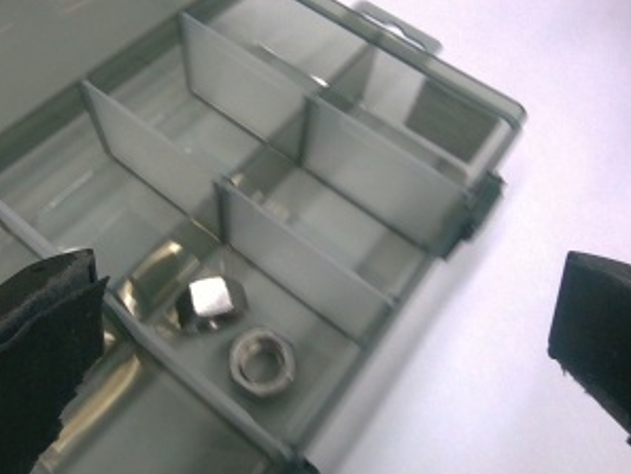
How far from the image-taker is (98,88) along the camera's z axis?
0.163 metres

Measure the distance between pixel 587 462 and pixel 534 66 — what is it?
19.4 cm

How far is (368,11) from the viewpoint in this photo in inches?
7.95

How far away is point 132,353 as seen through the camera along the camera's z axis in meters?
0.154

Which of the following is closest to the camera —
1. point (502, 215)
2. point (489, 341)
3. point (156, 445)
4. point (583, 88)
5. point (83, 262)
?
point (83, 262)

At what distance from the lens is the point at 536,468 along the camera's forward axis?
0.159m

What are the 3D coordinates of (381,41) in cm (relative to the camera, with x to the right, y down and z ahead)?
(2.6, -8.0, 18.9)

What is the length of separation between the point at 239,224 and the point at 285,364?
0.162 feet

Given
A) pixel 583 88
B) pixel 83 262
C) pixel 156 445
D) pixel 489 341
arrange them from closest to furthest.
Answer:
pixel 83 262
pixel 156 445
pixel 489 341
pixel 583 88

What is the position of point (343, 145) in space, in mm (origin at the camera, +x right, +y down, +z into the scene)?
(10, -34, 173)

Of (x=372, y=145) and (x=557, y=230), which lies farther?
(x=557, y=230)

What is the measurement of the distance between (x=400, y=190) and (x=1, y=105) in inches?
6.87

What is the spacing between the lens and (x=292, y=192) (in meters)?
0.192

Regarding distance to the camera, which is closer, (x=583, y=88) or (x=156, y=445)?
(x=156, y=445)

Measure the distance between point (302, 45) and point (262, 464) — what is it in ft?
0.574

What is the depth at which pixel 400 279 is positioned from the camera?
0.600 ft

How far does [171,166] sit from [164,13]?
0.392 ft

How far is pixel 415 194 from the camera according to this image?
6.63 inches

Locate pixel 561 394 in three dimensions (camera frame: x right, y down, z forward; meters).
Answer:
(0.089, 0.057, 0.173)

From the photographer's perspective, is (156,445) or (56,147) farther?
(56,147)

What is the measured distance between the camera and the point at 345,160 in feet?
0.585

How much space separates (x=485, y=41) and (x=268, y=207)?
16.5cm

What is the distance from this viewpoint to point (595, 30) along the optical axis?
0.913ft
